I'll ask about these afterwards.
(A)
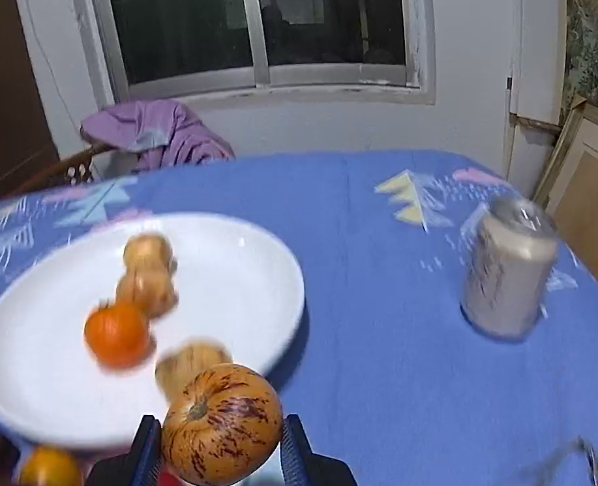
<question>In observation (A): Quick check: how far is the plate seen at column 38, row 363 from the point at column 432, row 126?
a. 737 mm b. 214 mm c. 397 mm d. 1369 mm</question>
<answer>d. 1369 mm</answer>
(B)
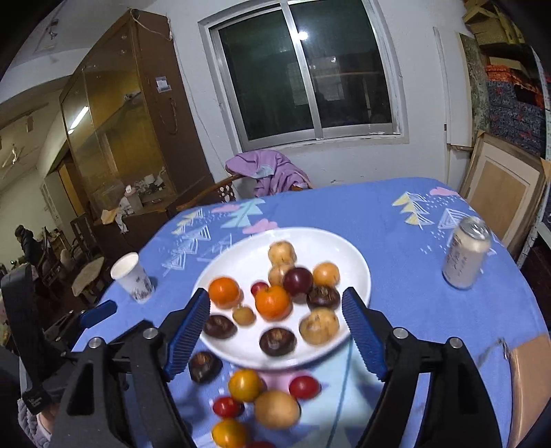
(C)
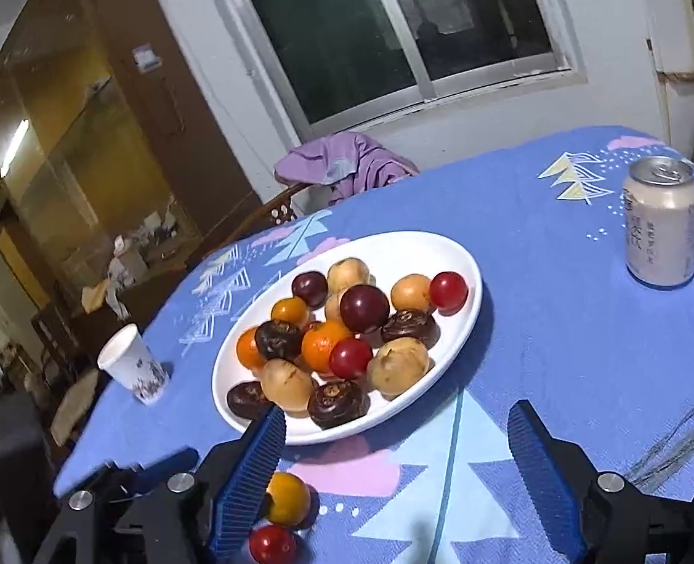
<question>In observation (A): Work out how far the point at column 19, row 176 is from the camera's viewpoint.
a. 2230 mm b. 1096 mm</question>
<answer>b. 1096 mm</answer>
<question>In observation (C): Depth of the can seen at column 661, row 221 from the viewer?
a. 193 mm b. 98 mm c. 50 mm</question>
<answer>a. 193 mm</answer>
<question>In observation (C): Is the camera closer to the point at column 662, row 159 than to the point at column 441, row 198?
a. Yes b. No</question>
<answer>a. Yes</answer>
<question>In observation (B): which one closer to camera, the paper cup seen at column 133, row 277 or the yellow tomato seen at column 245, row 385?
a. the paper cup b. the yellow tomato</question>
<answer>b. the yellow tomato</answer>
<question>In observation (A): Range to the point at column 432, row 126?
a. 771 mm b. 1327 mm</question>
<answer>b. 1327 mm</answer>
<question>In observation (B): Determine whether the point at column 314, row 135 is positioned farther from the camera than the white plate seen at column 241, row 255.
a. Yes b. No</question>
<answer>a. Yes</answer>
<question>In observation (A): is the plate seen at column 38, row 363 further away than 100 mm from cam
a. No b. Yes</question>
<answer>b. Yes</answer>
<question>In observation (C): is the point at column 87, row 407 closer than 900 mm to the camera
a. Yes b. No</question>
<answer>b. No</answer>
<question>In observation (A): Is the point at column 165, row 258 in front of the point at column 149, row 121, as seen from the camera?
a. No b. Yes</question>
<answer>b. Yes</answer>
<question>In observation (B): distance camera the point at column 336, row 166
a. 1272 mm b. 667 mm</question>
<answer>a. 1272 mm</answer>
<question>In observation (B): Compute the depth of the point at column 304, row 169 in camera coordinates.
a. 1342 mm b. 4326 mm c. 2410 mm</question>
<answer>a. 1342 mm</answer>
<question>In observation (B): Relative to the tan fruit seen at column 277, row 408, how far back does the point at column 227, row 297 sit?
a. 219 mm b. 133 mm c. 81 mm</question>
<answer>b. 133 mm</answer>
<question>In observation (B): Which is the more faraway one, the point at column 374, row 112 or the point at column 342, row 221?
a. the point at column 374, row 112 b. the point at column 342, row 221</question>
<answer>a. the point at column 374, row 112</answer>
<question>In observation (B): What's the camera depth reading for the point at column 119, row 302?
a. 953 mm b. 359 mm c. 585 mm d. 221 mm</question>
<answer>b. 359 mm</answer>
